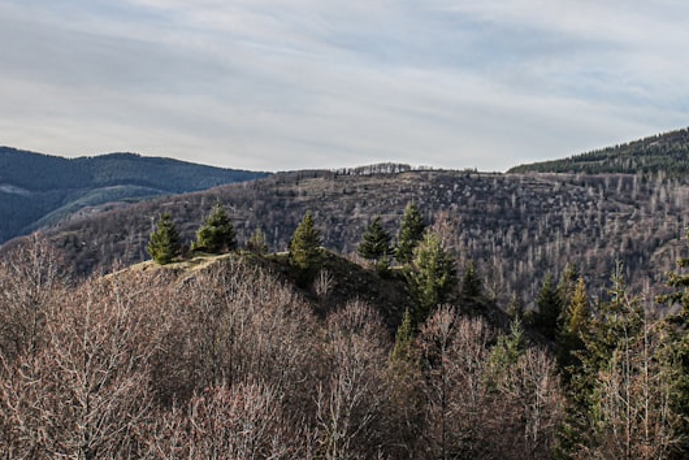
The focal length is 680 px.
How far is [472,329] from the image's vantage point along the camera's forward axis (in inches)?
2190

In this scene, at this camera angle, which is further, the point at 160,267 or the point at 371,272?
the point at 371,272

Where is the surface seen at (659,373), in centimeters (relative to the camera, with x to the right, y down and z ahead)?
(1157, 524, 2494)

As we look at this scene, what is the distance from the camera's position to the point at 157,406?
106 ft

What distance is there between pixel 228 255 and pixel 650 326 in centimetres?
4008

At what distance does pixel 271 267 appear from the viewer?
62.6 meters

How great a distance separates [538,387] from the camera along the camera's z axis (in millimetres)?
37935

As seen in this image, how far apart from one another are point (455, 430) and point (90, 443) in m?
21.0

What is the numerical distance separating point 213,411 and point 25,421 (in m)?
7.63

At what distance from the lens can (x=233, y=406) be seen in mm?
23507

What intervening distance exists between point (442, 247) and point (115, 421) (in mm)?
50546

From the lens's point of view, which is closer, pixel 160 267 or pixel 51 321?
pixel 51 321

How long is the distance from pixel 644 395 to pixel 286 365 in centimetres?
2173

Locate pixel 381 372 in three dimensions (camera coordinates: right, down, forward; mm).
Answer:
(2208, 8260, 40240)

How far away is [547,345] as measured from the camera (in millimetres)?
67377

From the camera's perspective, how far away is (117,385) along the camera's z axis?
22.3m

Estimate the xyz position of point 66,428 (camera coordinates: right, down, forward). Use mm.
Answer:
(-7566, 5379, 19194)

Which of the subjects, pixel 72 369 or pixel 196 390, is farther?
pixel 196 390

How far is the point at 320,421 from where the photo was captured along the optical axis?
31629 millimetres

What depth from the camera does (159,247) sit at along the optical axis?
6204 cm

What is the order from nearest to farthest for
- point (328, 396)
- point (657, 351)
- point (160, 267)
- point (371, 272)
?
point (657, 351) < point (328, 396) < point (160, 267) < point (371, 272)

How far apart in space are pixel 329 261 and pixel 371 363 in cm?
3086

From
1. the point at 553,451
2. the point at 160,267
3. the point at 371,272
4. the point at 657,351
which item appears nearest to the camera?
the point at 657,351
